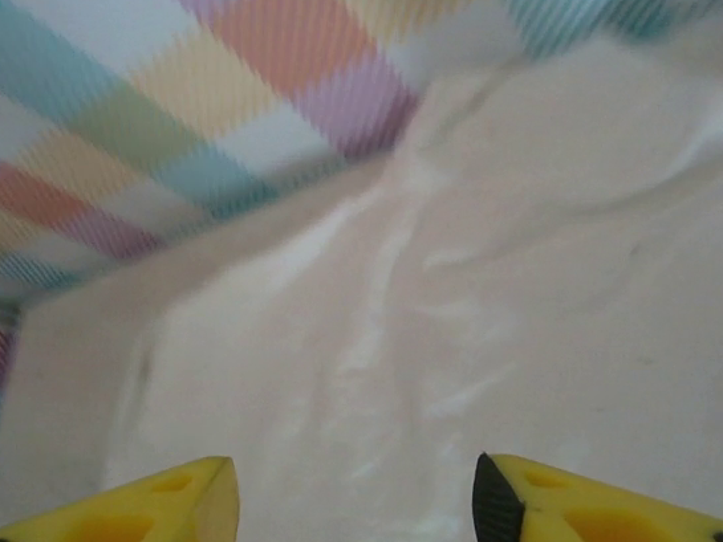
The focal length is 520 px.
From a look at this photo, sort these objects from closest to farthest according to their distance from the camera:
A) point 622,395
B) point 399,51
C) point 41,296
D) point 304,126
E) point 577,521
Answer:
1. point 577,521
2. point 622,395
3. point 399,51
4. point 304,126
5. point 41,296

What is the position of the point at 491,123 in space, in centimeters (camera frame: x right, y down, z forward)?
(9.7, -11.0, 39.4)

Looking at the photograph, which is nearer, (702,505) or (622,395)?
(702,505)

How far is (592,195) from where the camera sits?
331mm

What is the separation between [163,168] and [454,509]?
384 mm

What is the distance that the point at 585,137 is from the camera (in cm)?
34.8

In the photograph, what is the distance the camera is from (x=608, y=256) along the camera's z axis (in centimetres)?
31.3

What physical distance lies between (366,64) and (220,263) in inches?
9.42

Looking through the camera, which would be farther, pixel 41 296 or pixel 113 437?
pixel 41 296

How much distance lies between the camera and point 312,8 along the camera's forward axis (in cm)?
34.2

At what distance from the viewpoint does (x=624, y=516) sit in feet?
0.230

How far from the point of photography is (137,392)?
1.693ft

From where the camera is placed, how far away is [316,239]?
0.451 metres

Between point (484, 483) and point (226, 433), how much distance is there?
1.258 ft

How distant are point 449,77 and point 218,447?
35.0cm

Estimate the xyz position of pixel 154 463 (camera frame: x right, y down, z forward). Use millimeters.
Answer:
(-190, 177, 467)

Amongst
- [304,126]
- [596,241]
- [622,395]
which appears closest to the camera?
[622,395]

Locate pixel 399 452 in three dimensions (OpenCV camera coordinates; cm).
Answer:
(2.5, 12.0, 34.1)

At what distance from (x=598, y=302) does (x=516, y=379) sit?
0.066 m

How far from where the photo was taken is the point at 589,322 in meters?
0.306

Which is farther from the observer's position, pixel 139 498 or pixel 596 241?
pixel 596 241

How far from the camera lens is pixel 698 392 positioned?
0.869 ft

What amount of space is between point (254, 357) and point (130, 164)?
21.6 cm
